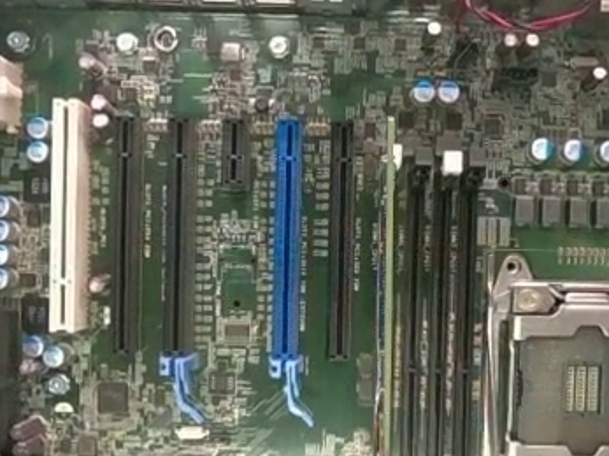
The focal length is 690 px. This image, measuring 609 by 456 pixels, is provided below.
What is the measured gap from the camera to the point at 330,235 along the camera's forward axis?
266mm

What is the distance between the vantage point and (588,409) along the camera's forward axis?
0.840 ft

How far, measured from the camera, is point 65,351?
10.55 inches

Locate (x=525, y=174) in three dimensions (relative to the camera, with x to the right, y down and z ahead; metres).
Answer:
(0.086, -0.021, 0.264)

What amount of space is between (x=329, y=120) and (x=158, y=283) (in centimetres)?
9.1

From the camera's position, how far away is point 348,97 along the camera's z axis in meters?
0.27

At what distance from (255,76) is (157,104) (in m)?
0.04

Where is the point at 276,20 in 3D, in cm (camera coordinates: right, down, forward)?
(-1.0, -8.0, 27.2)

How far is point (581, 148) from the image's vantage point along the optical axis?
25.6cm

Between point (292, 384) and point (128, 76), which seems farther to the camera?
point (128, 76)

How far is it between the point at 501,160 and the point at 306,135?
0.08 meters

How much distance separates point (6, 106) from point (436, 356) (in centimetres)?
18.5

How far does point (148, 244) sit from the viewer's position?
0.884ft

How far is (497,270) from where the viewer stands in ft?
0.86

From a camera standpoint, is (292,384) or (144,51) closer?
(292,384)

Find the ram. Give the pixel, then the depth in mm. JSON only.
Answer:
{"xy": [388, 351], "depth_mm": 260}

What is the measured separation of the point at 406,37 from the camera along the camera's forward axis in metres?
0.27
